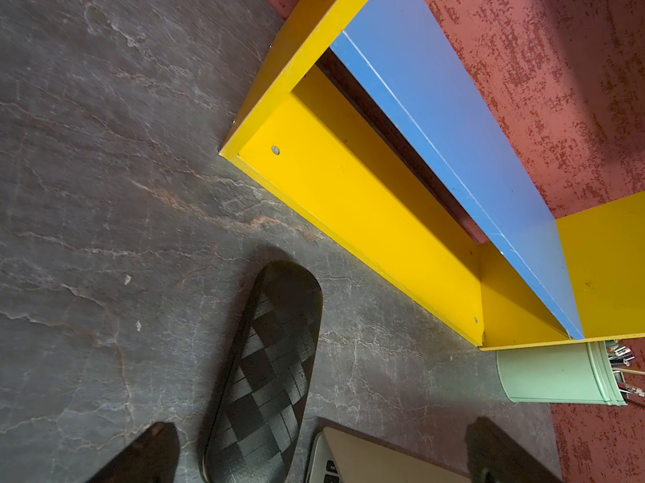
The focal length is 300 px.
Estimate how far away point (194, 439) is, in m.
0.198
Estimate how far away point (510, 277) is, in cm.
53.3
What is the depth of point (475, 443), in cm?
9.0
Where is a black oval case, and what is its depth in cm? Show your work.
Pixel: (266, 382)
Edges: (227, 376), (306, 399)
Size in the image = √((306 - 227)² + (399 - 376)²) = 82 px
Physical size ≈ 5.8 cm
Depth = focal length × physical size / size in the image = 300 × 5.8 / 82 = 21.2 cm
